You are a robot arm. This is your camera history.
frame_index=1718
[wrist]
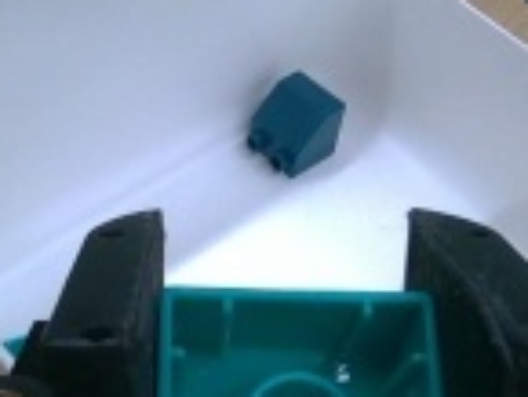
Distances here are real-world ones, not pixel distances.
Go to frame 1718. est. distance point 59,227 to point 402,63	17.6 cm
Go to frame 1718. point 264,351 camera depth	9.2 cm
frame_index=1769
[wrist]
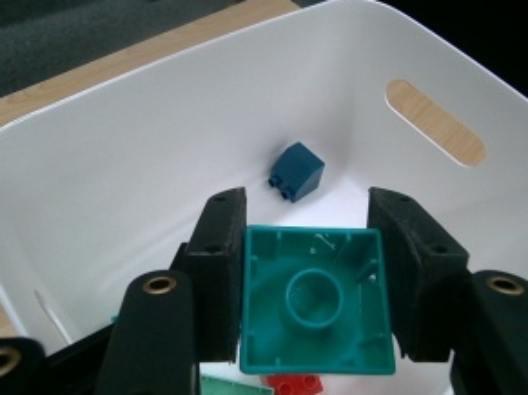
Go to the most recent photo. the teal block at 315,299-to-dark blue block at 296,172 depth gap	23.0 cm
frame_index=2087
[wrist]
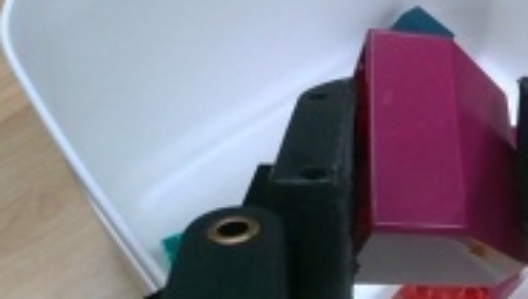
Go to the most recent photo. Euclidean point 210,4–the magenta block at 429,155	19.3 cm
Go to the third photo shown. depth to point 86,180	16.3 cm
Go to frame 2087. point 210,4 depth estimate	26.4 cm
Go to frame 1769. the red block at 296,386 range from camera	23.9 cm
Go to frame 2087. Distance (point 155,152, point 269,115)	6.5 cm
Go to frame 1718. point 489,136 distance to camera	36.2 cm
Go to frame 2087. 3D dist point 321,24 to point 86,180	19.6 cm
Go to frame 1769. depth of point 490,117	23.7 cm
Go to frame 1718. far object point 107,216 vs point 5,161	point 107,216
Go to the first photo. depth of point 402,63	38.0 cm
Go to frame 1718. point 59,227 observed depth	32.7 cm
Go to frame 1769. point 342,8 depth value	25.1 cm
